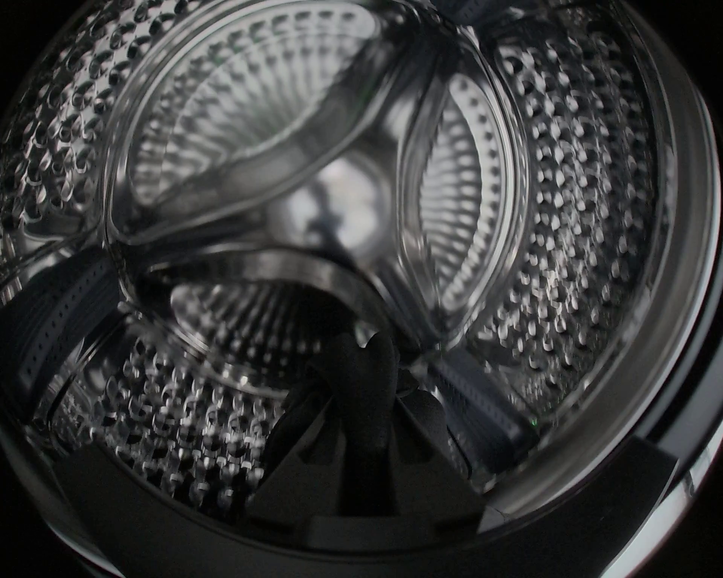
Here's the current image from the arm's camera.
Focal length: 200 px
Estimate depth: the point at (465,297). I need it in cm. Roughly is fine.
26
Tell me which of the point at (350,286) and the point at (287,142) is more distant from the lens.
point at (350,286)
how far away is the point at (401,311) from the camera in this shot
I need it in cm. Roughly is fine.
23
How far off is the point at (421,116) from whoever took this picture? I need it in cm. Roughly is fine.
13
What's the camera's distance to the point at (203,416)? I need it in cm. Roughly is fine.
16
